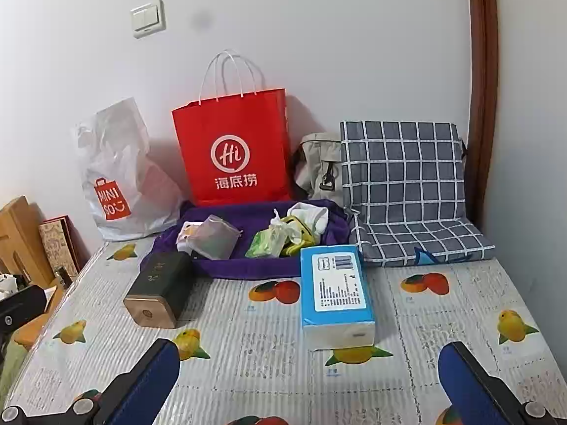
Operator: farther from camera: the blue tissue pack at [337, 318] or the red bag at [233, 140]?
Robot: the red bag
